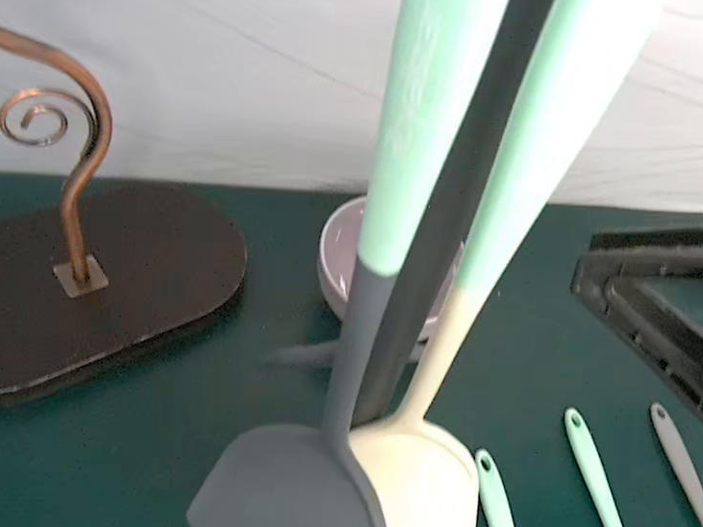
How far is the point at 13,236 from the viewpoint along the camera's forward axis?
503mm

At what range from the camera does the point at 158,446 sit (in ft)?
1.467

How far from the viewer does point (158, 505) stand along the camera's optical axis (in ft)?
1.392

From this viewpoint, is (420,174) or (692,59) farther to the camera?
(692,59)

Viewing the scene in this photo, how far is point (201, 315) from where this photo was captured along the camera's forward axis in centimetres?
49.0

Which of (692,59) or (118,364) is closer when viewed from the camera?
(118,364)

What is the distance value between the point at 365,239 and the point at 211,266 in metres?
0.351

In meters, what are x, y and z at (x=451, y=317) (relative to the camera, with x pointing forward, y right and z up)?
(0.190, 0.030, -0.015)

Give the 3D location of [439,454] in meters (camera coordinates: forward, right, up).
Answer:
(0.290, 0.041, -0.082)

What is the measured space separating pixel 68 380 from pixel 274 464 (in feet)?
0.719

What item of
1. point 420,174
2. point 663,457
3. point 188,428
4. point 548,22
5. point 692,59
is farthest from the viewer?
point 692,59

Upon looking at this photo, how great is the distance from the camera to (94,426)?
1.479 feet

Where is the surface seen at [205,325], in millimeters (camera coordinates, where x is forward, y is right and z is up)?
(499, -98, -45)

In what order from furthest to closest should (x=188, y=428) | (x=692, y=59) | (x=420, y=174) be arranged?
(x=692, y=59) > (x=188, y=428) > (x=420, y=174)

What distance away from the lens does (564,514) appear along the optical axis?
1.476ft

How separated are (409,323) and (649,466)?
1.266ft

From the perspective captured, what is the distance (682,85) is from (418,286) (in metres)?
0.501

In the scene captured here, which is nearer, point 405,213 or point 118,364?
point 405,213

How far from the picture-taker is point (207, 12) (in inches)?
19.23

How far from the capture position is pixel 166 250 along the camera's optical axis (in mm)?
516

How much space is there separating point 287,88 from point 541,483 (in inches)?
13.47

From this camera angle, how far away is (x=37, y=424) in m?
0.447
